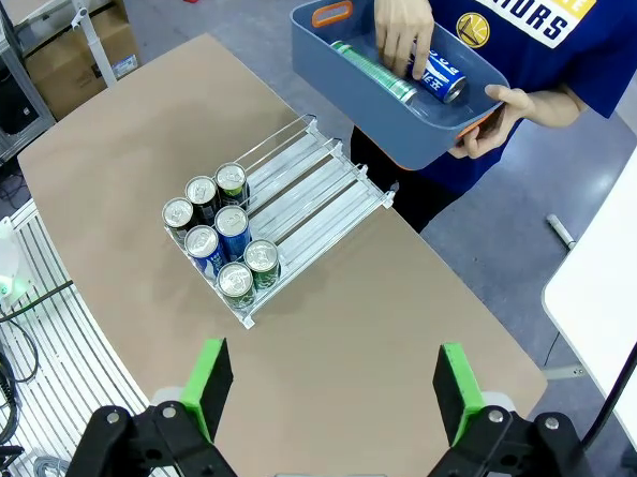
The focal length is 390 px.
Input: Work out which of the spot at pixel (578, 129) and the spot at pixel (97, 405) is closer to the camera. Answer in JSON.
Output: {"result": "spot at pixel (97, 405)"}
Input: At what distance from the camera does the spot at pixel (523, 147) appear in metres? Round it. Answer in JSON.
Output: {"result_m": 2.1}
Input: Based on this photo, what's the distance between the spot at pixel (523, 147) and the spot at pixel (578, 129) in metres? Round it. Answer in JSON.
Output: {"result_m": 0.6}
